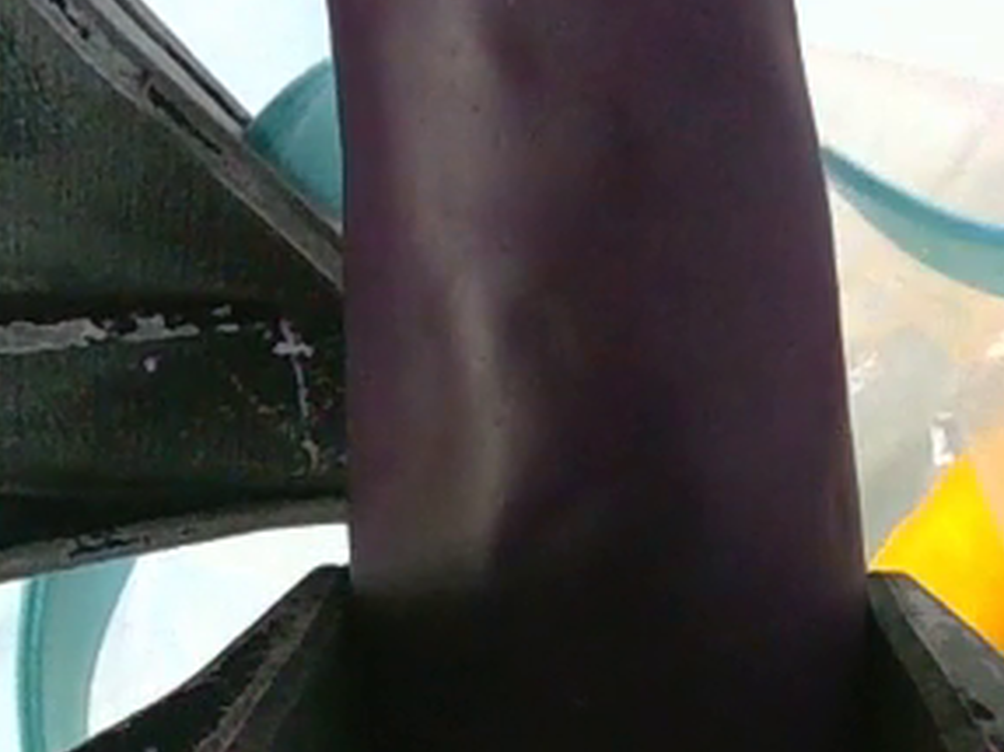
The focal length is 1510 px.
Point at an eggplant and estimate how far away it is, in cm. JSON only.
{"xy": [596, 393], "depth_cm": 11.5}
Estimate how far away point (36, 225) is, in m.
0.138
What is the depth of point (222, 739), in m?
0.099
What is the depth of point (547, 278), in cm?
11.5
